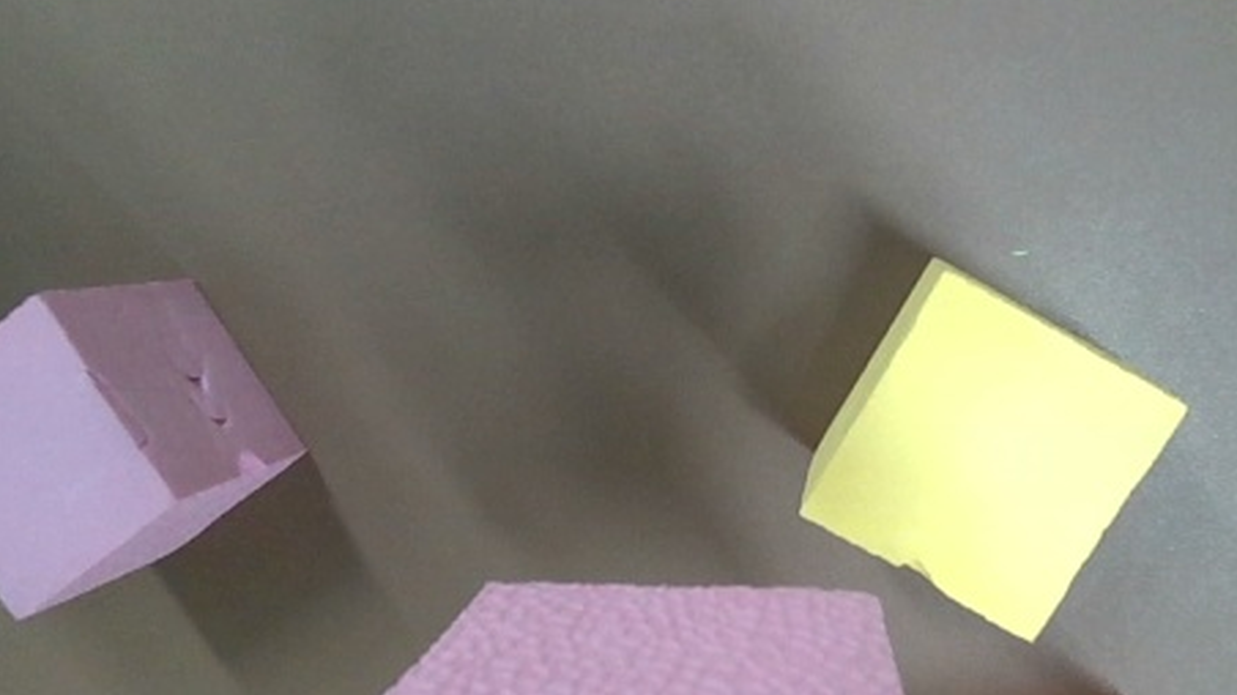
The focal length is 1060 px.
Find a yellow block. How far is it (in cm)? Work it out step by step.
Location: (989, 444)
Edges: (917, 567), (1062, 331)
Span in the image = √((1062 − 917)² + (567 − 331)²) = 277 px
Real span ≈ 5.9 cm
Depth = focal length × real span / span in the image = 1060 × 5.9 / 277 = 22.6 cm
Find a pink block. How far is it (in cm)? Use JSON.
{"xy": [108, 420], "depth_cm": 25.2}
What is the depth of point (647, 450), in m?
0.294
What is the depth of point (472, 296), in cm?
29.7
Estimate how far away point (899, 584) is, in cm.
28.8
